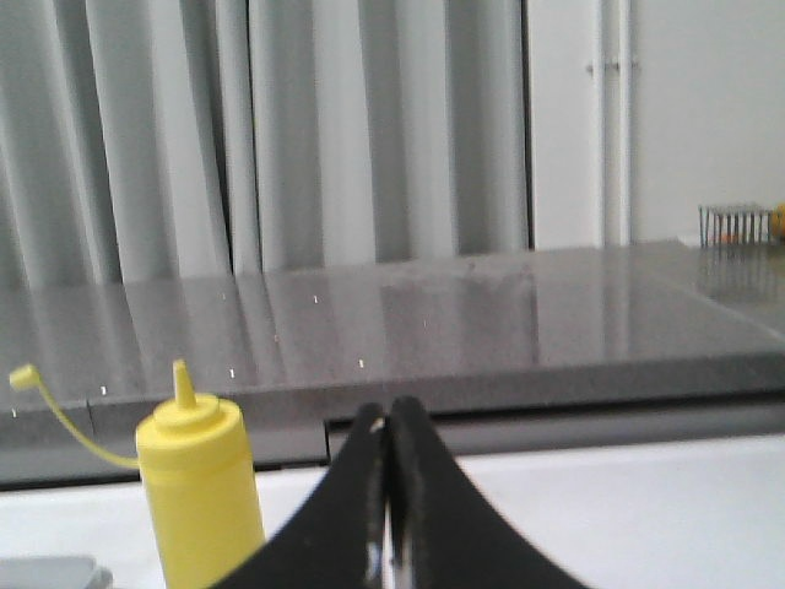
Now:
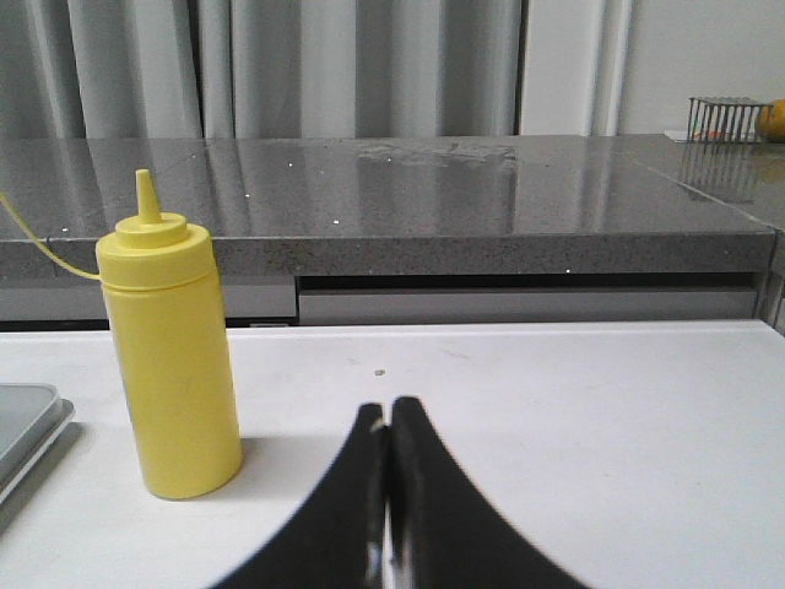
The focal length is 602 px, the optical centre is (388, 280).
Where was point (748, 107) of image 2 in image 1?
[757, 215]
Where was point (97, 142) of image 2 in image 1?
[133, 288]
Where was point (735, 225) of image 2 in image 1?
[758, 343]
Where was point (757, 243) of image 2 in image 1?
[783, 361]
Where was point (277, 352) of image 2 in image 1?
hidden
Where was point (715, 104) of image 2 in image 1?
[724, 213]
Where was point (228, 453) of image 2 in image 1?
out of view
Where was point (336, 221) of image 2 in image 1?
[362, 362]
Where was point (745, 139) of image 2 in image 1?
[759, 241]
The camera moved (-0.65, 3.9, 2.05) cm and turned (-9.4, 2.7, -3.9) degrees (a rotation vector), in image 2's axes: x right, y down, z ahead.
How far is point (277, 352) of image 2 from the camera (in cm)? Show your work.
Match in image 1: hidden, so can't triangulate
Depth ≈ 55.5 cm
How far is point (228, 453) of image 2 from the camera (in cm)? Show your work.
Match in image 1: out of view, so can't triangulate
Depth ≈ 39.2 cm
